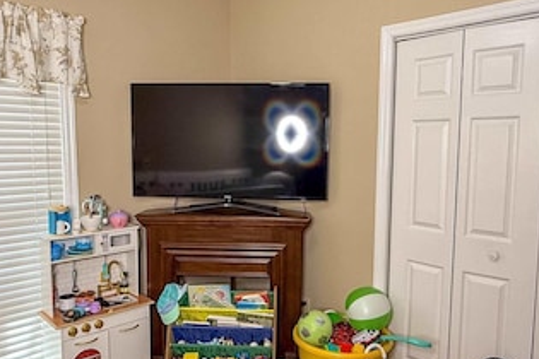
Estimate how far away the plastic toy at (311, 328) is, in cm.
231.6
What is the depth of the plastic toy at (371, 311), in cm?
231.1
